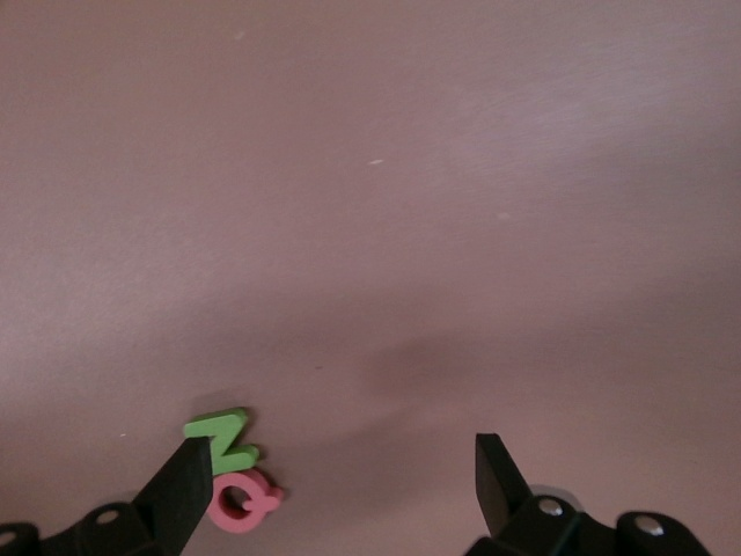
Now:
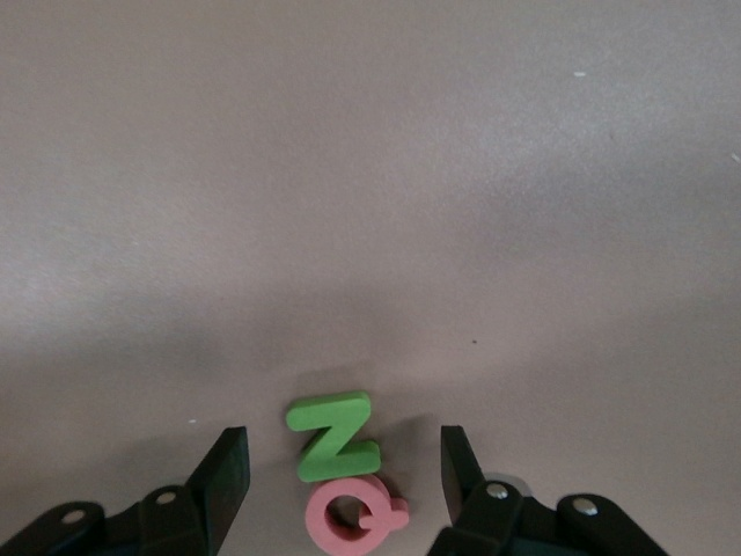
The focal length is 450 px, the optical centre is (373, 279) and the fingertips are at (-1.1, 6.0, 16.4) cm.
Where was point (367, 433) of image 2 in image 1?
[244, 438]
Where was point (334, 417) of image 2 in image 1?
[217, 428]
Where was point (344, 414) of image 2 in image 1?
[224, 425]
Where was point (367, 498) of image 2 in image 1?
[247, 487]
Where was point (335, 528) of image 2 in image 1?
[226, 510]
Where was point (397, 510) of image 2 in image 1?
[269, 496]
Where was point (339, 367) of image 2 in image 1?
[222, 391]
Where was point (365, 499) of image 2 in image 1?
[245, 488]
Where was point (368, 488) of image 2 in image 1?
[247, 480]
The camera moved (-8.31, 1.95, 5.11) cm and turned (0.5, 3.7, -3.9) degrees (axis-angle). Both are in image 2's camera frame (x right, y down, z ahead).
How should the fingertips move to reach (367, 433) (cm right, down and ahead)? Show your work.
In image 1: (244, 438)
Lens distortion: small
Without the rotation = (244, 438) rotated by (-0.5, -3.7, 3.9) degrees = (200, 436)
Shift in x = 200 - 367 = -167 px
Pixels from centre = 200 - 373 = -173 px
Depth = (focal length · move right - pixels from centre · move ahead) / shift = (450 · (-8.31) - (-173) · 5.11) / (-167) = (-3739.5 - (-884.03)) / (-167) = -2855.47 / (-167) = 17.1 cm
Right of the camera = (x - centre x) · depth / focal length = (367 - 373) · 17.1 / 450 = -0.2 cm
Down from the camera = (y - centre y) · depth / focal length = (433 - 279) · 17.1 / 450 = 5.9 cm
From the fingertips = (right, down, depth) - fingertips = (-0.2, 5.9, 17.1) - (-1.1, 6.0, 16.4) = (0.9, -0.1, 0.7) cm
Would closing now pinch that exact spot? maybe
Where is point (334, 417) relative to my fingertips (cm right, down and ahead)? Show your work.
In image 1: (217, 428)
Lens distortion: small
Without the rotation = (217, 428) rotated by (-0.5, -3.7, 3.9) degrees = (173, 424)
Shift in x = 173 - 334 = -161 px
Pixels from centre = 173 - 373 = -200 px
Depth = (focal length · move right - pixels from centre · move ahead) / shift = (450 · (-8.31) - (-200) · 5.11) / (-161) = (-3739.5 - (-1022)) / (-161) = -2717.5 / (-161) = 16.9 cm
Right of the camera = (x - centre x) · depth / focal length = (334 - 373) · 16.9 / 450 = -1.5 cm
Down from the camera = (y - centre y) · depth / focal length = (417 - 279) · 16.9 / 450 = 5.2 cm
From the fingertips = (right, down, depth) - fingertips = (-1.5, 5.2, 16.9) - (-1.1, 6.0, 16.4) = (-0.4, -0.8, 0.5) cm
Would closing now pinch that exact spot? maybe
